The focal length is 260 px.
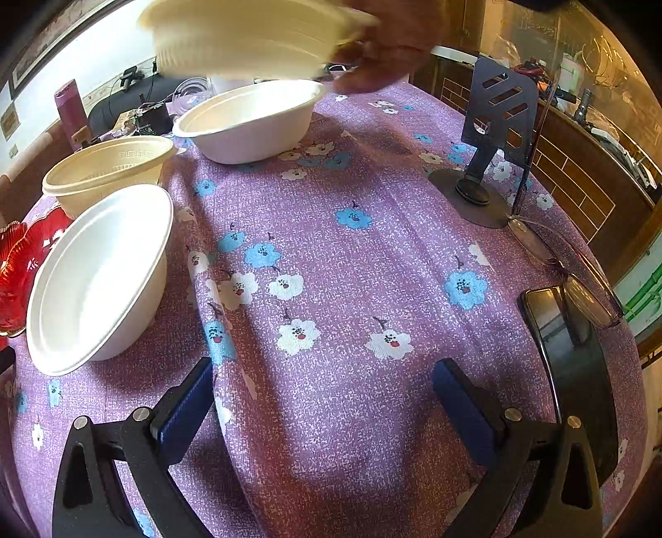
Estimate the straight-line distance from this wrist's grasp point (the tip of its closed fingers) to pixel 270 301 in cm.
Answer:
4.2

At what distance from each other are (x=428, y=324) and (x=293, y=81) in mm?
284

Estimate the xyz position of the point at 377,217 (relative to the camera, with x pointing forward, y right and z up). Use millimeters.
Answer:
(164, 34, 46)

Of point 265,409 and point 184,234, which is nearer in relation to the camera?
point 265,409

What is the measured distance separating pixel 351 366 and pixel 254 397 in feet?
0.150

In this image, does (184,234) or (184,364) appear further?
(184,234)

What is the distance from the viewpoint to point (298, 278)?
0.140m

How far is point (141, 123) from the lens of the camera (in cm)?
26.0

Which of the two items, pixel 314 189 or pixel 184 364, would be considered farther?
pixel 314 189

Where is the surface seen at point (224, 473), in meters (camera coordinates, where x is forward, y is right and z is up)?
(0.081, -0.044, -0.081)

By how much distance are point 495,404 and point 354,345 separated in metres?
0.069

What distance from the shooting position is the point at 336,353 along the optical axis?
0.116 meters

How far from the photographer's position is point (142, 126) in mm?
264

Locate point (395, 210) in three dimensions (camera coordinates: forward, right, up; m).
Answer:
(0.162, 0.046, 0.051)

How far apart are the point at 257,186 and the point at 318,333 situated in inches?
5.29

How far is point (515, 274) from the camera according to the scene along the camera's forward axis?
142 mm

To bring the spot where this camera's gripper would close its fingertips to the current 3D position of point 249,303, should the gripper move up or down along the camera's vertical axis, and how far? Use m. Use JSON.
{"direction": "up", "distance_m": 0.027}

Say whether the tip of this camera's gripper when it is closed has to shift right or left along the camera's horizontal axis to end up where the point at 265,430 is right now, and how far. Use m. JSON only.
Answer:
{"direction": "left", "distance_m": 0.028}

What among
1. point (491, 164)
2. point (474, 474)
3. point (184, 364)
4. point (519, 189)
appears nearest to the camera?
point (474, 474)

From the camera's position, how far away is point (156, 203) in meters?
0.116

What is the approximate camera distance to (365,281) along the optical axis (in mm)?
138

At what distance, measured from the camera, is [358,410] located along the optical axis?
3.96 inches

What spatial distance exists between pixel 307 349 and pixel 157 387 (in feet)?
0.273

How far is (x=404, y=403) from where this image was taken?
101mm

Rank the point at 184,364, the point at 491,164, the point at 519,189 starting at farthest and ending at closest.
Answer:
the point at 491,164, the point at 519,189, the point at 184,364

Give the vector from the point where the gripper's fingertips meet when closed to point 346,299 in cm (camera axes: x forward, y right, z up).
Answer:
(0.3, 0.9, 2.9)

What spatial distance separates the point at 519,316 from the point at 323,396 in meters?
0.105
